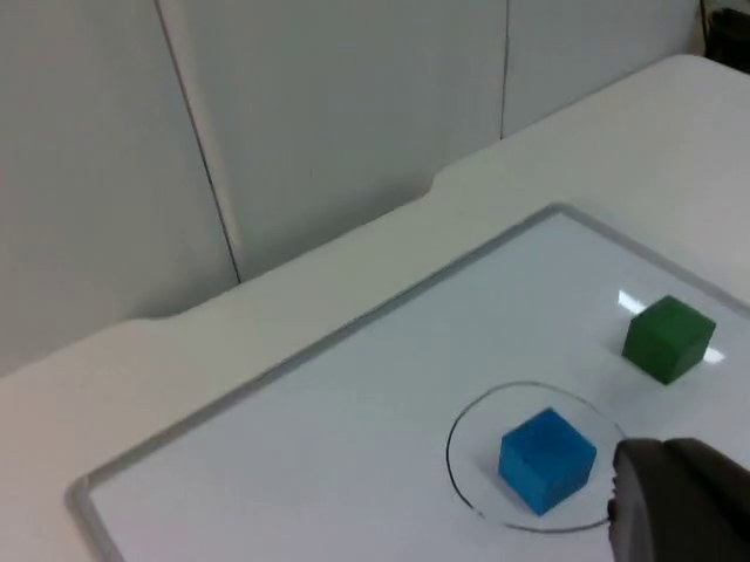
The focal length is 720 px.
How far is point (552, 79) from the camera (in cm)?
95.5
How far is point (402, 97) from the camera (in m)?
0.809
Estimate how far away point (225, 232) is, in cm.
76.5
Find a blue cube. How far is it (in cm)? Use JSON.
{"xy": [547, 460], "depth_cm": 51.1}
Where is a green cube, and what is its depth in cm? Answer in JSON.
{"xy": [668, 337], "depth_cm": 59.3}
